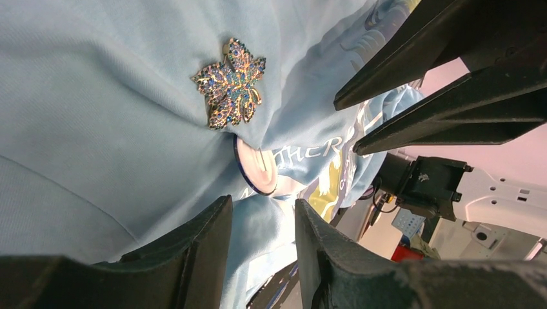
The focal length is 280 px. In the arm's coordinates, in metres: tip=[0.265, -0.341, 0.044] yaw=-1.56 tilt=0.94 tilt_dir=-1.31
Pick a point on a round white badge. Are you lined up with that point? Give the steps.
Round white badge: pixel (258, 168)
Where the gripper would land if lowered vertically: (223, 178)
Error right in the picture ≈ 0.011 m
Error up in the picture ≈ 0.009 m
Picture right, in the arm's axes = (cos(yaw), sin(yaw)) = (cos(-1.56), sin(-1.56)) = (0.011, -1.000)
Picture up, in the arm's axes = (-sin(yaw), cos(yaw)) = (1.000, 0.011)
Move = error right × picture right + error up × picture up = 0.011 × (0.011, -1.000) + 0.009 × (1.000, 0.011) = (0.009, -0.011) m
New position = tip + move = (0.265, -0.341) + (0.009, -0.011) = (0.274, -0.352) m
Length of the move = √(0.009² + (-0.011)²) = 0.014 m
Lined up (within 0.02 m)? 0.014 < 0.02, so yes
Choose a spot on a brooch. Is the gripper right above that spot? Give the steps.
Brooch: pixel (230, 83)
Where the gripper would land if lowered vertically: (223, 178)
Error right in the picture ≈ 0.007 m
Error up in the picture ≈ 0.058 m
Picture right, in the arm's axes = (cos(yaw), sin(yaw)) = (cos(-1.56), sin(-1.56)) = (0.011, -1.000)
Picture up, in the arm's axes = (-sin(yaw), cos(yaw)) = (1.000, 0.011)
Move = error right × picture right + error up × picture up = 0.007 × (0.011, -1.000) + 0.058 × (1.000, 0.011) = (0.058, -0.006) m
New position = tip + move = (0.265, -0.341) + (0.058, -0.006) = (0.323, -0.347) m
Length of the move = √(0.058² + (-0.006)²) = 0.058 m
Lined up (within 0.02 m)? 0.058 ≥ 0.02, so no
